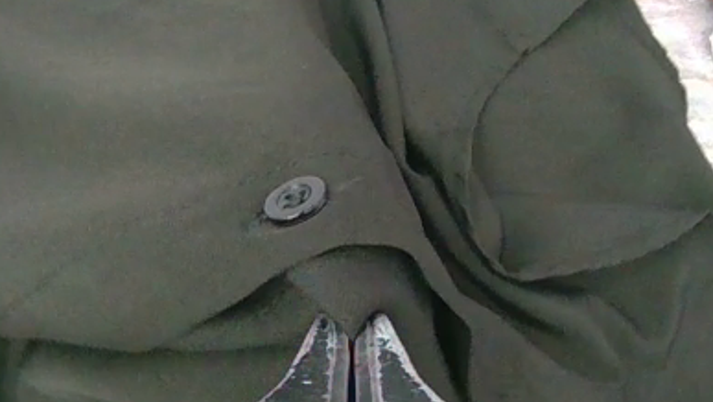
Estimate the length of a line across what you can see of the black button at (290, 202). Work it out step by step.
Physical span ≈ 1.9 cm
Edges: (264, 214), (325, 188)
Span in the image = √((325 - 264)² + (214 - 188)²) = 66 px
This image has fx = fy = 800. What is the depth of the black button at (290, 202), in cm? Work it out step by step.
Depth = focal length · physical span / span in the image = 800 · 1.9 / 66 = 23.0 cm
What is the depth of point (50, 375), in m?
0.241
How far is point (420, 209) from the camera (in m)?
0.280
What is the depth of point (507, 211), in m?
0.288
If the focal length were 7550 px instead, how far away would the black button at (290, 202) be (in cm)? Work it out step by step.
Depth = focal length · physical span / span in the image = 7550 · 1.9 / 66 = 217.3 cm
